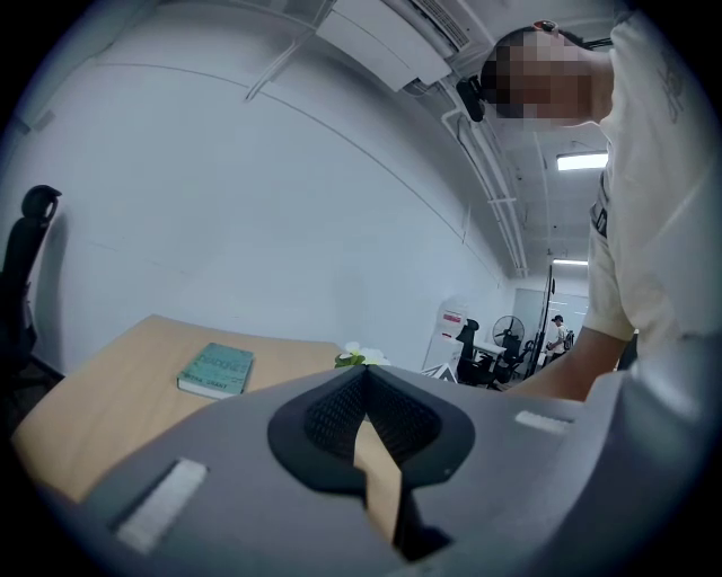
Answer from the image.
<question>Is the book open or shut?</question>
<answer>The book is shut.</answer>
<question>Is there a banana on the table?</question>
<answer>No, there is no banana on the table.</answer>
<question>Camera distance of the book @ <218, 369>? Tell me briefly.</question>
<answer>Roughly 0.358 meters.</answer>
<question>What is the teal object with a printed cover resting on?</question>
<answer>It is resting on the light wooden table.</answer>
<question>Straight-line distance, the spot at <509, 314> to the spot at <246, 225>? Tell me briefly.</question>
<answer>I'd say 5.933 meters.</answer>
